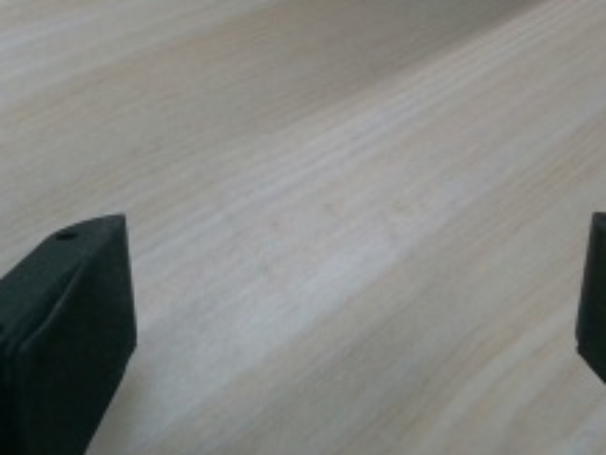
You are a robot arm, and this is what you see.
farther of point column 146, row 367 and point column 445, row 107: Point column 445, row 107.
point column 138, row 82 depth estimate: 6 inches.
point column 205, row 152 to point column 559, row 316 dist: 4 inches.
point column 403, row 196 distance to camera: 6 inches.
less depth (point column 202, row 327 vs point column 205, row 152): Point column 202, row 327.
